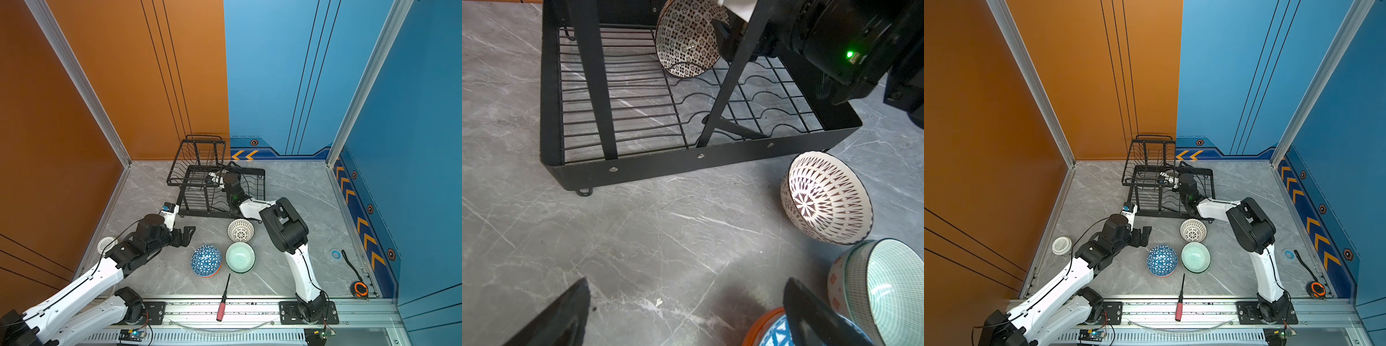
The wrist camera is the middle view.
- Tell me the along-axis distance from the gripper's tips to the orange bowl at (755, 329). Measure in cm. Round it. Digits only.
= 4
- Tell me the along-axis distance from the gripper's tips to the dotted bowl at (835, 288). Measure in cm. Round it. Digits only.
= 8
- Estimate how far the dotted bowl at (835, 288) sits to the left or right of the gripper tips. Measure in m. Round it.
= 0.16 to the right
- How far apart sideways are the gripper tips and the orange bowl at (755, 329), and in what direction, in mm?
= 61 to the right
